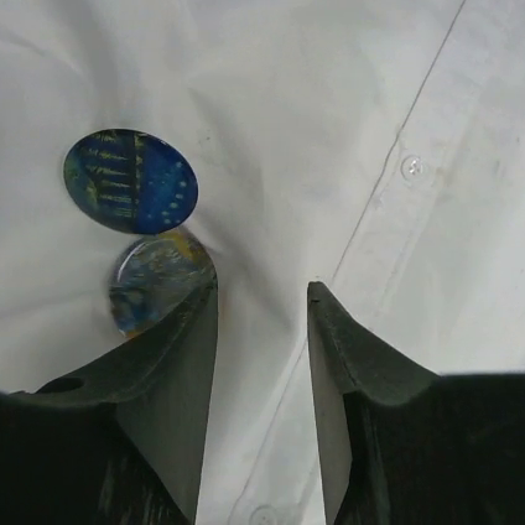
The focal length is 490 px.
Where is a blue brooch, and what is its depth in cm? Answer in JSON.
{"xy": [130, 181], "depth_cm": 17.1}
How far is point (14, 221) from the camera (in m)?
0.164
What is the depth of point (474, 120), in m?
0.237
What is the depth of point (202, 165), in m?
0.186
